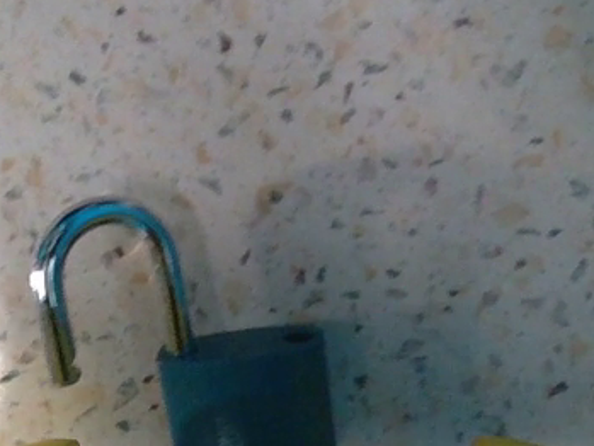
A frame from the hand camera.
Query: Please estimate how far the tabletop @ (485,65) lies from the padlock @ (251,431). No need to be exact. Write numbers in words.
Result: Six centimetres.
Query: Determine whether the tabletop @ (485,65) is located at a distance greater than 20 centimetres from the camera.
Result: Nope.
Query: Between the point at (543,200) and the point at (159,63), how far is it? No need to be exact. Write numbers in words.
Result: Six centimetres.
Query: Would you say the padlock @ (251,431) sits under 7 centimetres away from the camera?
Result: Nope.
Query: What's the z-distance of the point at (489,201) from the camera? No need to be exact. Write numbers in words.
Result: Ten centimetres.
Query: Camera distance of the point at (543,200)? No need to be exact. Write numbers in words.
Result: Ten centimetres.
